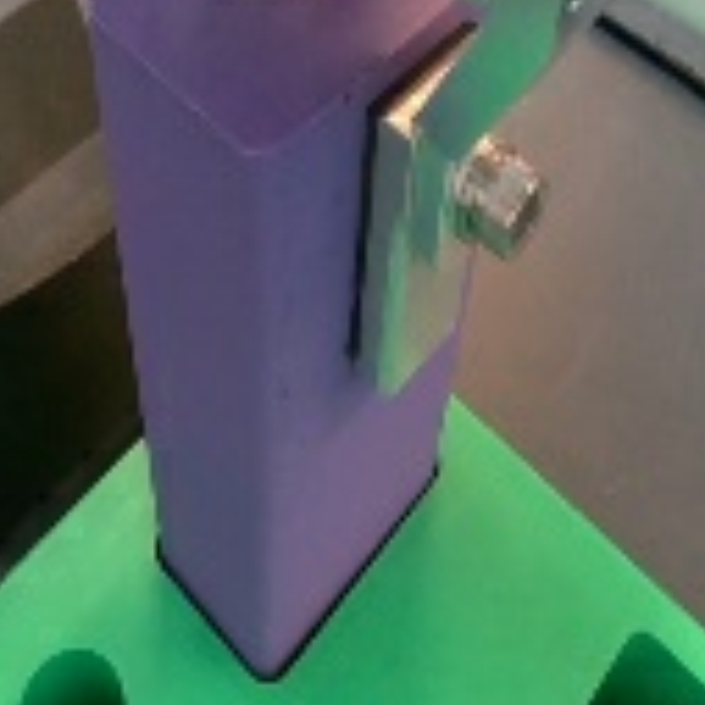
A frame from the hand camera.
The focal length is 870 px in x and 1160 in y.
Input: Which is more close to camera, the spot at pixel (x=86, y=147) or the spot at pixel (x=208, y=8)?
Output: That's the spot at pixel (x=208, y=8).
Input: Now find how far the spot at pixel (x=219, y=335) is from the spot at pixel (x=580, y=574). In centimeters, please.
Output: Roughly 10.3 cm in a straight line.
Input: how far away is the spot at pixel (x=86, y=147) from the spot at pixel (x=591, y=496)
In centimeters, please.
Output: 19.4 cm or so.
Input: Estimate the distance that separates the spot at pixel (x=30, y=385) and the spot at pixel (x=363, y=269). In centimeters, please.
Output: 11.9 cm
